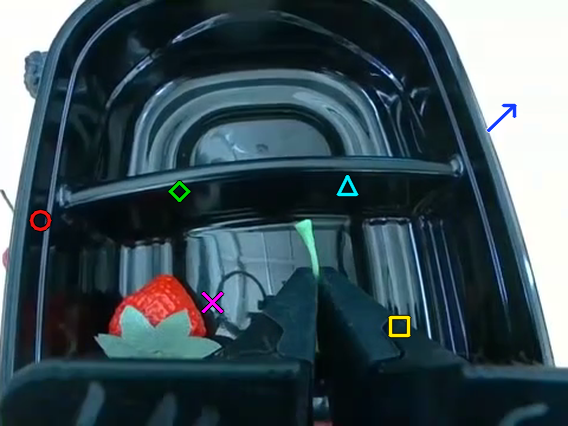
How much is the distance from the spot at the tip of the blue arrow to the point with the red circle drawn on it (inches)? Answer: 8.4
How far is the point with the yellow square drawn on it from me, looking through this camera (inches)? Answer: 2.7
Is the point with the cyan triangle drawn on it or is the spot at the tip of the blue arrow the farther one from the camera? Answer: spot at the tip of the blue arrow
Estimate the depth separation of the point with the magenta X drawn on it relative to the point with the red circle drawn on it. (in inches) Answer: 1.4
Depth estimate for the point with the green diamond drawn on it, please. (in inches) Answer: 5.3
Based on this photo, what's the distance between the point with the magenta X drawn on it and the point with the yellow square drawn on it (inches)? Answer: 3.9
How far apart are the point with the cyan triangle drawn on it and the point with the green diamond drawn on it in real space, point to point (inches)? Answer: 2.4
